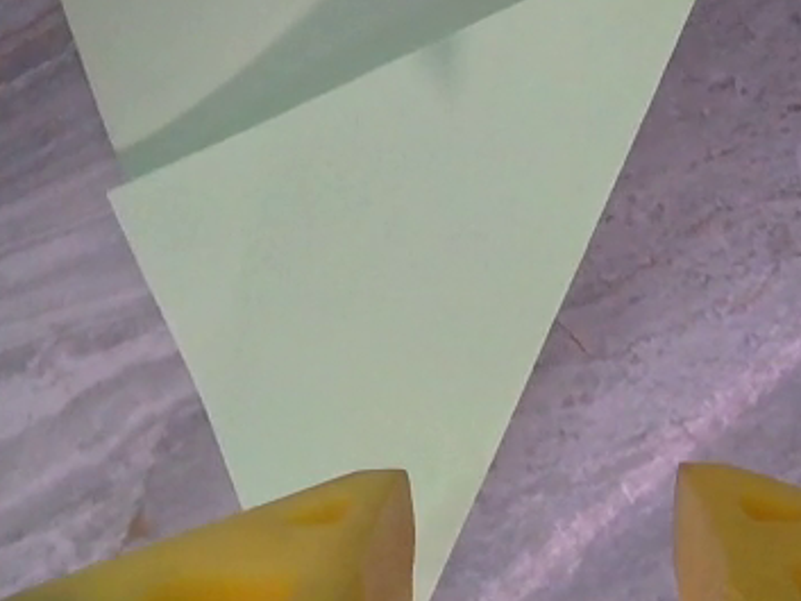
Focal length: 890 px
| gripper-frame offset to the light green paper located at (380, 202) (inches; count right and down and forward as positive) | (-0.9, -0.6, +1.6) |
